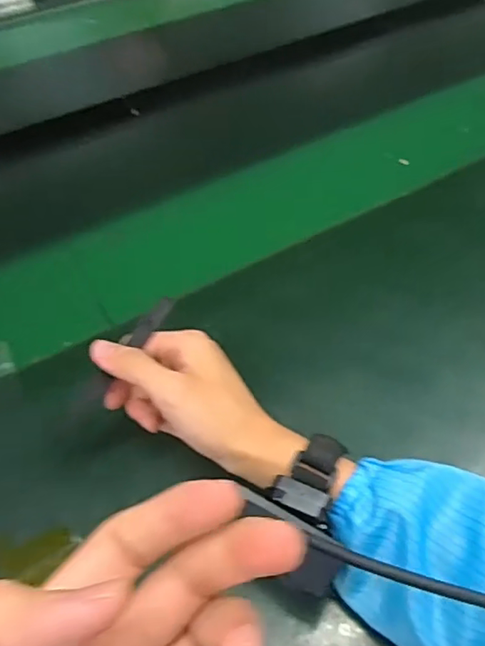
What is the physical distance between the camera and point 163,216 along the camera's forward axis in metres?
0.636

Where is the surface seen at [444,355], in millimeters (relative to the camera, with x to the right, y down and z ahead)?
(163, 26, 437)

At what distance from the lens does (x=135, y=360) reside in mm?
349

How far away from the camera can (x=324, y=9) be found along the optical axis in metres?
2.173

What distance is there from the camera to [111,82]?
4.744 feet

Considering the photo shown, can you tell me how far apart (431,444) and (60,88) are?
134.5 cm

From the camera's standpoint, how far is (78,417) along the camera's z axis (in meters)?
0.394

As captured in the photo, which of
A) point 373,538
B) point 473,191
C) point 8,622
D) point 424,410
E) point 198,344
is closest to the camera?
point 8,622

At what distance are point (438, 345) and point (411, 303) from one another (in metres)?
0.044

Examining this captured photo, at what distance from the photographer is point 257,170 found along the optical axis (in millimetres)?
631

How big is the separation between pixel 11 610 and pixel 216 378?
23.6cm

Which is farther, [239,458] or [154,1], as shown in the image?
[154,1]

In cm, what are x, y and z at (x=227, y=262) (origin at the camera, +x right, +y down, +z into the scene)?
(-1.6, -7.1, 65.9)

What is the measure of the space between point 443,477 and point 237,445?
12.1 cm

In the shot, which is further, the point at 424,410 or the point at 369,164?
the point at 369,164

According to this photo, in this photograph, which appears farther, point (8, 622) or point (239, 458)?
point (239, 458)

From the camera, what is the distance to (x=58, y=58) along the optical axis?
136.7 cm

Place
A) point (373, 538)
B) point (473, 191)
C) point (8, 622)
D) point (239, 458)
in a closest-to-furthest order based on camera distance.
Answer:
point (8, 622) < point (373, 538) < point (239, 458) < point (473, 191)

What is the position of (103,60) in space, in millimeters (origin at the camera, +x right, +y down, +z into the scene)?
(-334, -639, 1397)

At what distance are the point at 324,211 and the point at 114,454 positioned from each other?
37.0 centimetres

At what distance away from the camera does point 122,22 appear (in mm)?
1331

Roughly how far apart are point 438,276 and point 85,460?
320 millimetres

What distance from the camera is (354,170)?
1.982ft
